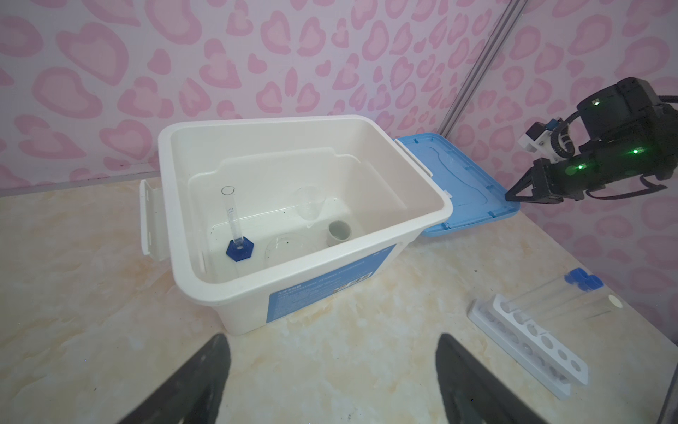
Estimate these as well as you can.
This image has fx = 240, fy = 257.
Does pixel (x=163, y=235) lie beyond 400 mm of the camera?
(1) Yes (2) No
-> (2)
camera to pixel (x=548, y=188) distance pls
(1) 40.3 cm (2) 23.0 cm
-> (1)
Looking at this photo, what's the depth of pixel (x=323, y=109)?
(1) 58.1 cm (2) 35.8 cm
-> (1)
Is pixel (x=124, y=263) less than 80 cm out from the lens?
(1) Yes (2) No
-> (1)
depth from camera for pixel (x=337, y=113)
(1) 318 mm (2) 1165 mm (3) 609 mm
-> (3)
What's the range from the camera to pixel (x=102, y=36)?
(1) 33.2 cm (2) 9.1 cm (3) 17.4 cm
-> (1)
